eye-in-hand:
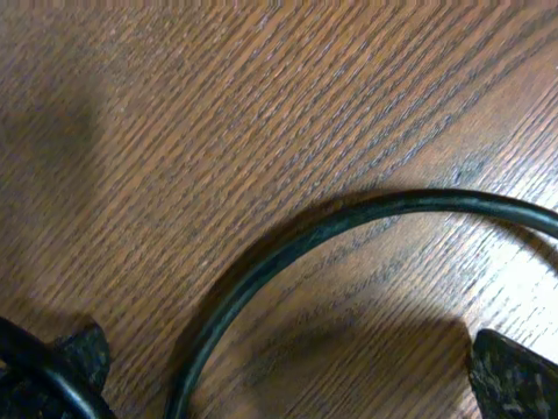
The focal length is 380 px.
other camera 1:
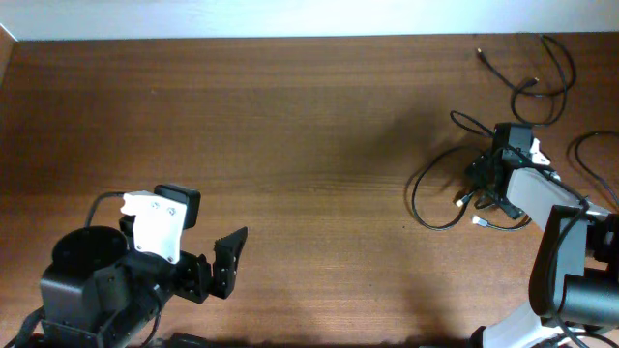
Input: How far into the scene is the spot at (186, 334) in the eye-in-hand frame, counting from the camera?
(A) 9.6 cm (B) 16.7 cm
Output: (A) 9.6 cm
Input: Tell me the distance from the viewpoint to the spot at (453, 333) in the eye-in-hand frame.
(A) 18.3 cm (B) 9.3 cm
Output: (B) 9.3 cm
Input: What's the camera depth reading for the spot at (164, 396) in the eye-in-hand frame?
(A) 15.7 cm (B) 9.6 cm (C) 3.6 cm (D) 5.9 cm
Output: (B) 9.6 cm
